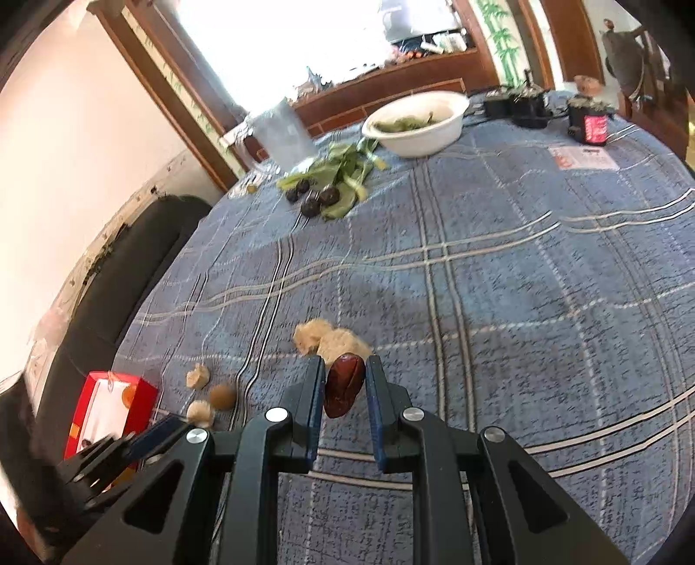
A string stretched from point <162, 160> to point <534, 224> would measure 174.0 centimeters.
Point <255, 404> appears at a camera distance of 17.4 centimeters.
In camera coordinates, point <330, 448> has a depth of 13.3 centimeters.
